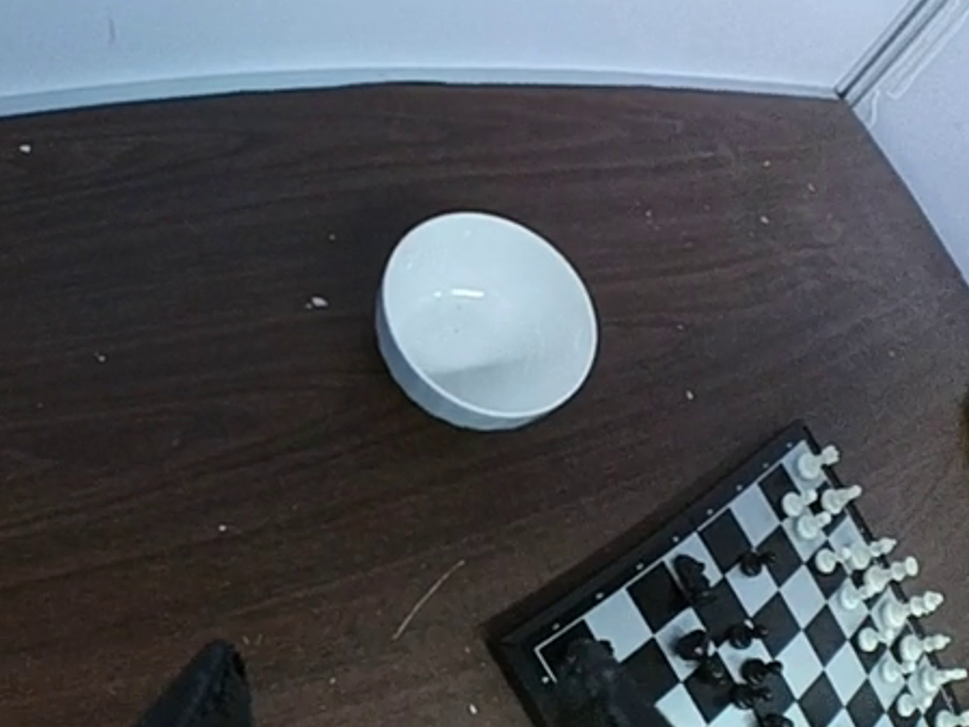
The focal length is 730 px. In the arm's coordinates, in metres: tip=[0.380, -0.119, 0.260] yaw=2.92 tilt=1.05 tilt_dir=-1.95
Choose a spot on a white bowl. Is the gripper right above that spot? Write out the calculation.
White bowl: pixel (486, 313)
Spot straight below the gripper: (263, 717)
Offset right in the image ≈ 0.108 m
Offset up in the image ≈ 0.222 m
Image right, in the arm's axes = (cos(yaw), sin(yaw)) = (cos(2.92), sin(2.92)) = (-0.976, 0.220)
Image up, in the arm's axes = (-sin(yaw), cos(yaw)) = (-0.220, -0.976)
Move = offset right × image right + offset up × image up = 0.108 × (-0.976, 0.220) + 0.222 × (-0.220, -0.976) = (-0.154, -0.193) m
Goal = tip + move = (0.380, -0.119) + (-0.154, -0.193) = (0.226, -0.312) m
Length of the move = √((-0.154)² + (-0.193)²) = 0.247 m
Lined up (within 0.02 m)? 0.247 ≥ 0.02, so no
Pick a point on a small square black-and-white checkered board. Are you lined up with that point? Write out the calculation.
Small square black-and-white checkered board: pixel (831, 689)
Spot straight below the gripper: (263, 717)
Offset right in the image ≈ 0.338 m
Offset up in the image ≈ -0.005 m (as if seen from straight overhead; perspective puts the point's pixel above the landing spot)
Image right, in the arm's axes = (cos(yaw), sin(yaw)) = (cos(2.92), sin(2.92)) = (-0.976, 0.220)
Image up, in the arm's axes = (-sin(yaw), cos(yaw)) = (-0.220, -0.976)
Move = offset right × image right + offset up × image up = 0.338 × (-0.976, 0.220) + (-0.005) × (-0.220, -0.976) = (-0.329, 0.079) m
Goal = tip + move = (0.380, -0.119) + (-0.329, 0.079) = (0.051, -0.040) m
Length of the move = √((-0.329)² + 0.079²) = 0.338 m
Lined up (within 0.02 m)? 0.338 ≥ 0.02, so no
